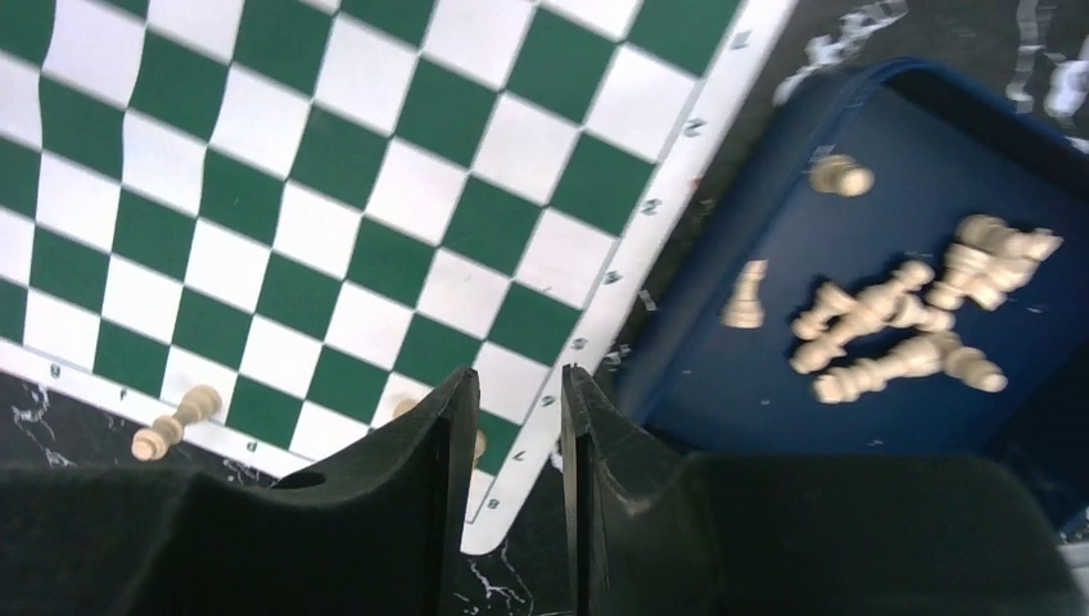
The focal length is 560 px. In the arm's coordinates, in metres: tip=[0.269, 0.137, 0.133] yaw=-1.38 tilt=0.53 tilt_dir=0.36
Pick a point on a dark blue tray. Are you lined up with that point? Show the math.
Dark blue tray: at (962, 159)
Going straight down, the gripper lands at: (548, 265)
Error right in the picture ≈ 0.175 m
Error up in the picture ≈ 0.050 m
Picture right, in the arm's axes = (cos(yaw), sin(yaw)) = (cos(-1.38), sin(-1.38)) = (0.190, -0.982)
Picture up, in the arm's axes = (-sin(yaw), cos(yaw)) = (0.982, 0.190)
Move = error right × picture right + error up × picture up = 0.175 × (0.190, -0.982) + 0.050 × (0.982, 0.190) = (0.082, -0.162) m
New position = tip + move = (0.269, 0.137) + (0.082, -0.162) = (0.351, -0.025) m
Length of the move = √(0.082² + (-0.162)²) = 0.182 m
Lined up (within 0.02 m)? 0.182 ≥ 0.02, so no
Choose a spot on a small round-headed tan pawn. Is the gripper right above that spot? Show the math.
Small round-headed tan pawn: at (153, 439)
Going straight down, the gripper lands at: (548, 265)
Error right in the picture ≈ -0.181 m
Error up in the picture ≈ -0.075 m
Picture right, in the arm's axes = (cos(yaw), sin(yaw)) = (cos(-1.38), sin(-1.38)) = (0.190, -0.982)
Picture up, in the arm's axes = (-sin(yaw), cos(yaw)) = (0.982, 0.190)
Move = error right × picture right + error up × picture up = -0.181 × (0.190, -0.982) + (-0.075) × (0.982, 0.190) = (-0.108, 0.163) m
New position = tip + move = (0.269, 0.137) + (-0.108, 0.163) = (0.161, 0.300) m
Length of the move = √((-0.108)² + 0.163²) = 0.196 m
Lined up (within 0.02 m)? 0.196 ≥ 0.02, so no
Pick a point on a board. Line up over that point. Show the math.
Board: at (346, 195)
Going straight down, the gripper lands at: (548, 265)
Error right in the picture ≈ -0.093 m
Error up in the picture ≈ 0.032 m
Picture right, in the arm's axes = (cos(yaw), sin(yaw)) = (cos(-1.38), sin(-1.38)) = (0.190, -0.982)
Picture up, in the arm's axes = (-sin(yaw), cos(yaw)) = (0.982, 0.190)
Move = error right × picture right + error up × picture up = -0.093 × (0.190, -0.982) + 0.032 × (0.982, 0.190) = (0.014, 0.097) m
New position = tip + move = (0.269, 0.137) + (0.014, 0.097) = (0.283, 0.234) m
Length of the move = √(0.014² + 0.097²) = 0.098 m
Lined up already (within 0.02 m)? 0.098 ≥ 0.02, so no
